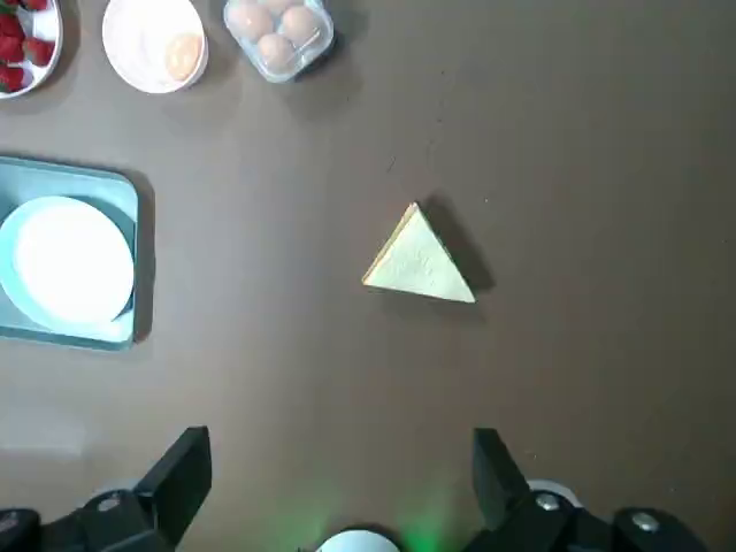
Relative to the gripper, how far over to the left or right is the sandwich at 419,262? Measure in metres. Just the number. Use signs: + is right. 0.069
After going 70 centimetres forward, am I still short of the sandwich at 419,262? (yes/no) No.
